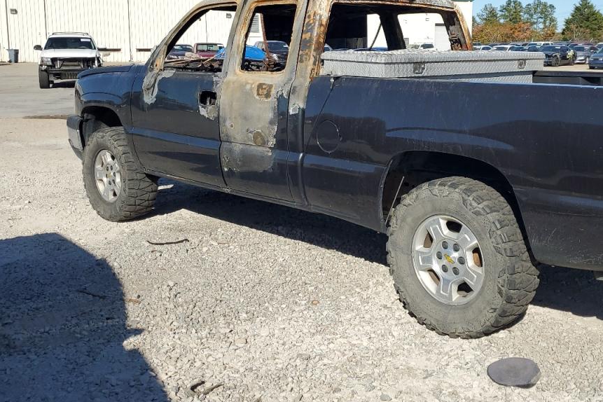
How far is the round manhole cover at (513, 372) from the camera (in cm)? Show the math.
Edges: (487, 368), (540, 375)
Physical size ≈ 27.8 cm
Apparent size = sqrt((540 - 487)^2 + (375 - 368)^2) = 53 px
Focal length ≈ 710 px
Depth = focal length * physical size / apparent size = 710 * 27.8 / 53 = 372.4 cm
